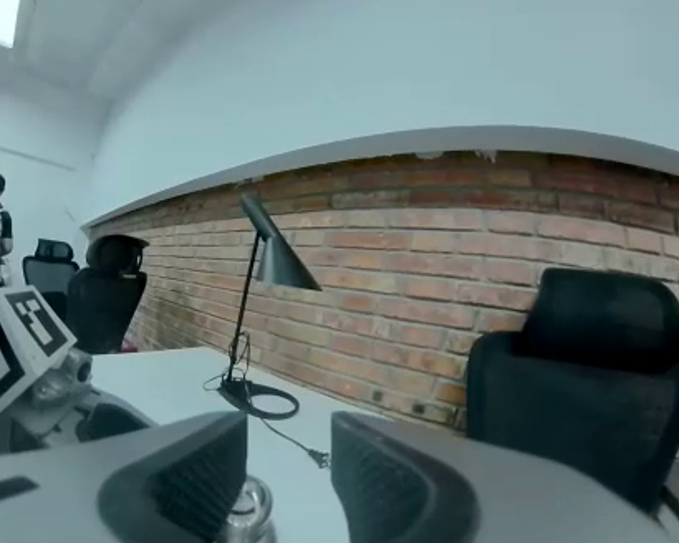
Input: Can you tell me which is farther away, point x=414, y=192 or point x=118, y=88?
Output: point x=118, y=88
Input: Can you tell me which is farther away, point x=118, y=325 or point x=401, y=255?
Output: point x=118, y=325
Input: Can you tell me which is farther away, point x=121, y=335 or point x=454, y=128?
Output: point x=121, y=335
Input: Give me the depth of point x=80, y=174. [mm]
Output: 2059 mm
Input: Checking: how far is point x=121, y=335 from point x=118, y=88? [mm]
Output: 3360 mm
